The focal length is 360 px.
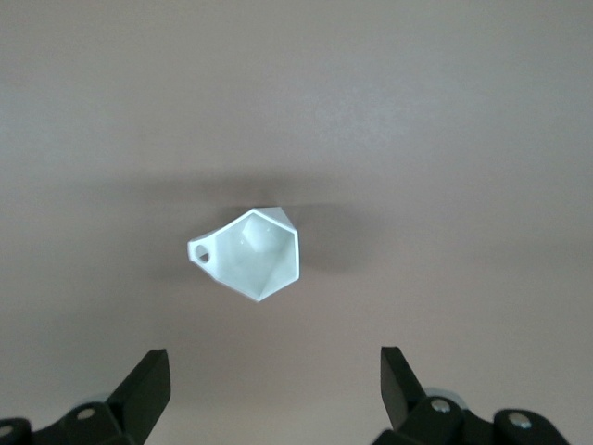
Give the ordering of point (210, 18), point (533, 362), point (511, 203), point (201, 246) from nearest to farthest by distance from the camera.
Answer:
1. point (201, 246)
2. point (210, 18)
3. point (511, 203)
4. point (533, 362)

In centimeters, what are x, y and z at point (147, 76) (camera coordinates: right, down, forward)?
(-16.5, -16.1, 38.9)

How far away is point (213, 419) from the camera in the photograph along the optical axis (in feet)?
1.549

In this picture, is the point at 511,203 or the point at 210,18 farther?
the point at 511,203

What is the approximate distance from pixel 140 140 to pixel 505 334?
1.612ft

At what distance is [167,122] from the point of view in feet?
1.307

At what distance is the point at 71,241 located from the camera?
1.406 ft

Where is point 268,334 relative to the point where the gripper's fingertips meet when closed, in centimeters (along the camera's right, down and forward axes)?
(-2.7, 7.8, 28.2)

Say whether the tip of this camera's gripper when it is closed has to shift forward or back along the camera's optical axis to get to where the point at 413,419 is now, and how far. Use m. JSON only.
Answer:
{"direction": "back", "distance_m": 0.064}

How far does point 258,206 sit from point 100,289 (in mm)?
225

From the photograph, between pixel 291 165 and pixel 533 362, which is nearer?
pixel 291 165

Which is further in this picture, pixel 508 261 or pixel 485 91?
pixel 508 261

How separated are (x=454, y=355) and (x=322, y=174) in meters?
0.278

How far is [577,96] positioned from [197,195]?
42.9cm

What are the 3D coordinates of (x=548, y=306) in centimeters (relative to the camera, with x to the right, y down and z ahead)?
(30.2, 10.0, 42.9)

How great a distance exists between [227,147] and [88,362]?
0.332 meters

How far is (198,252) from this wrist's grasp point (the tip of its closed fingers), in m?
0.201

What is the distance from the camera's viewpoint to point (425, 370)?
44.8 centimetres

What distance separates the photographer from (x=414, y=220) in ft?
1.351

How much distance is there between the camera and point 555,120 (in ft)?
1.267

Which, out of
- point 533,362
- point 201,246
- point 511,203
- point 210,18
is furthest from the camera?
point 533,362

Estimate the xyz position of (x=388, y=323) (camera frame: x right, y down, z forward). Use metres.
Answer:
(0.110, 0.121, 0.438)

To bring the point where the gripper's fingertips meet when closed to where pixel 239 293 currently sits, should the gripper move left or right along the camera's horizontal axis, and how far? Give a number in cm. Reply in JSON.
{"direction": "left", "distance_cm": 6.1}

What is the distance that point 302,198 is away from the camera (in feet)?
1.348

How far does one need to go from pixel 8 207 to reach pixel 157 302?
20.7 cm

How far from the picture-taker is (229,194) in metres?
0.412

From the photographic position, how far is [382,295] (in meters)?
0.431
